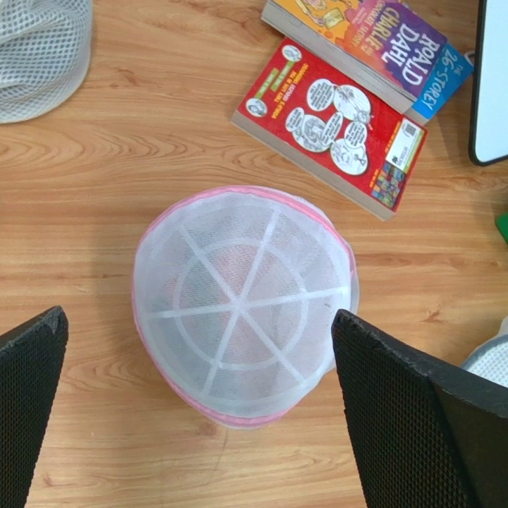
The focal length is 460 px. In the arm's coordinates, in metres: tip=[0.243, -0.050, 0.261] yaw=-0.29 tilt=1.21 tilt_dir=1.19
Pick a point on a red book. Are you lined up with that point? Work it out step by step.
Red book: at (309, 113)
Going straight down, the gripper lands at: (134, 375)
Offset right in the picture ≈ 0.169 m
Offset up in the picture ≈ 0.274 m
Picture right, in the arm's axes = (cos(yaw), sin(yaw)) = (cos(-0.29), sin(-0.29)) = (0.958, -0.286)
Picture up, in the arm's axes = (-sin(yaw), cos(yaw)) = (0.286, 0.958)
Move = offset right × picture right + offset up × picture up = 0.169 × (0.958, -0.286) + 0.274 × (0.286, 0.958) = (0.240, 0.214) m
Target = tip + move = (0.243, -0.050) + (0.240, 0.214) = (0.483, 0.164) m
Length of the move = √(0.240² + 0.214²) = 0.322 m
Lined up (within 0.02 m)? 0.322 ≥ 0.02, so no
